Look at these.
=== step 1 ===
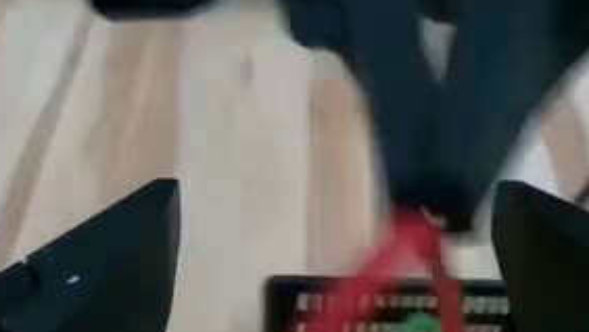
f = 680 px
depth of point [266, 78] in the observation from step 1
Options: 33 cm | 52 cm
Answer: 52 cm
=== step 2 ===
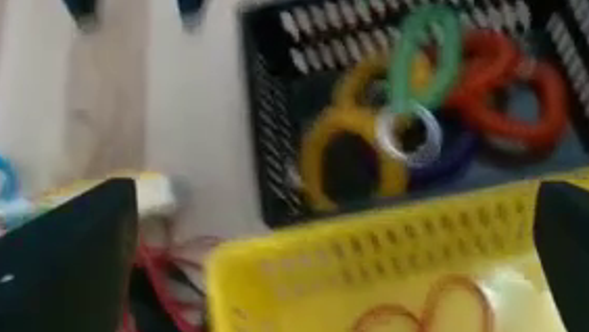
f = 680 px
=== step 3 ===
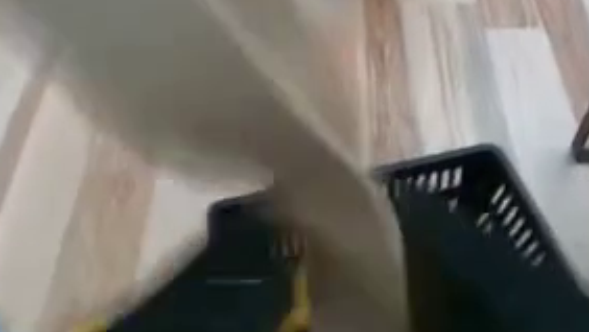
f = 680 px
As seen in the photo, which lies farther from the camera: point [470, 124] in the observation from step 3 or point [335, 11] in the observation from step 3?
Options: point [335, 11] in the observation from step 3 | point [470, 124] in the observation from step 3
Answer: point [335, 11] in the observation from step 3
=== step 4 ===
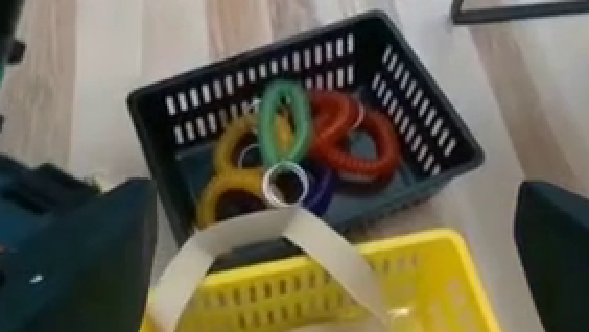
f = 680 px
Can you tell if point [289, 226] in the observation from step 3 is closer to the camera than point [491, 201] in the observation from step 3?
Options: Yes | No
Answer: Yes
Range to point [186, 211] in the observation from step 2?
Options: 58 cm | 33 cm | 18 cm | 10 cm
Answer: 33 cm
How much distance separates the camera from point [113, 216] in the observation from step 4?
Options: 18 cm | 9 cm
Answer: 9 cm
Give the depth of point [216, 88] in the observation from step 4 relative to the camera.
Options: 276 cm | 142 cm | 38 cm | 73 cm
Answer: 38 cm
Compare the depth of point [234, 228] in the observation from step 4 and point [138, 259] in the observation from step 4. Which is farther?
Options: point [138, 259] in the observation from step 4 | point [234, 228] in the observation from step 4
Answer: point [234, 228] in the observation from step 4
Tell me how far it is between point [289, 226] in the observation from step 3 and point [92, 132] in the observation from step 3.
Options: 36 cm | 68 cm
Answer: 36 cm
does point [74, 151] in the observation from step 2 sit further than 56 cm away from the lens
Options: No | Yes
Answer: No
